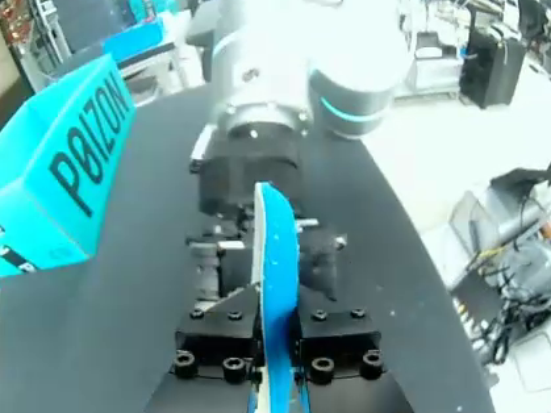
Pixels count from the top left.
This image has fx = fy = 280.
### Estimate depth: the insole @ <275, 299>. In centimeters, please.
9.7 cm, roughly.

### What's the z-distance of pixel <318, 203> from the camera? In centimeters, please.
Around 33.9 cm.

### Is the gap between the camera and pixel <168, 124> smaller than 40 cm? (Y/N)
N.

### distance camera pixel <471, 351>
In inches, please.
I'd say 7.8 in.

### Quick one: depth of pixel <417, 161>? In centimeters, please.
Maybe 137.4 cm.

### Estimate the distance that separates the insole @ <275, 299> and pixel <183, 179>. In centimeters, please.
Approximately 33.6 cm.

